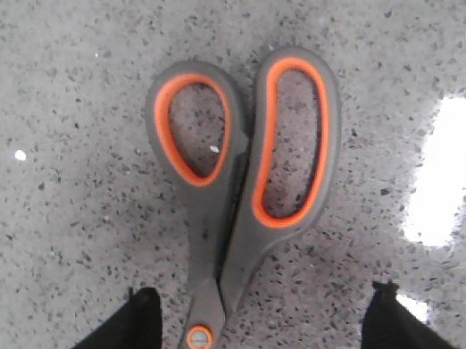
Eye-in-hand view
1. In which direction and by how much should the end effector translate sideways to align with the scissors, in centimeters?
left: 1.1
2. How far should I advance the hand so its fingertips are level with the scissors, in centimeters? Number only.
6.4
